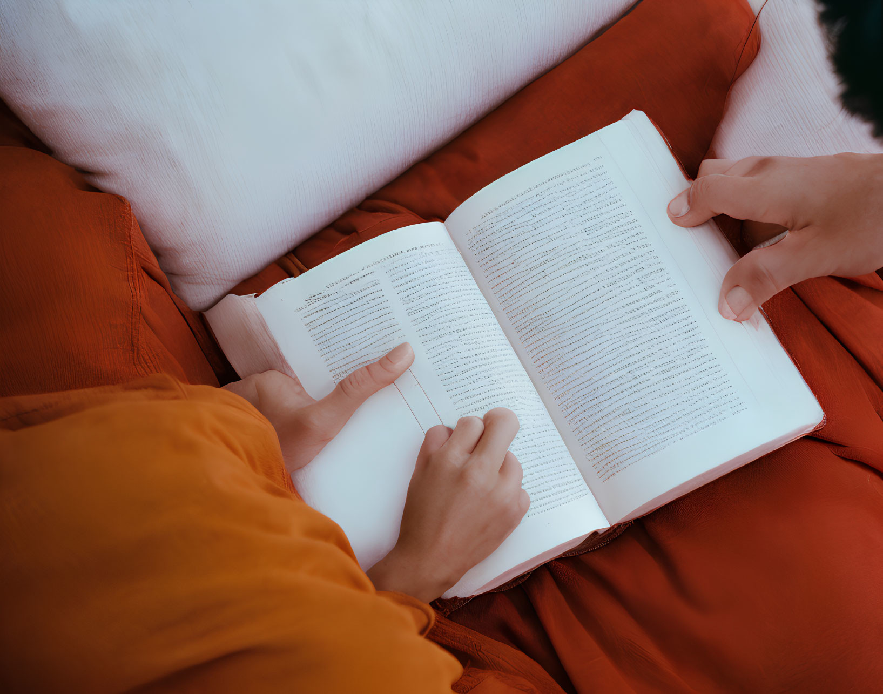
| width of the open book in scene | 11.3in |
| true width of the book page @ 626,319 | 5.0in |
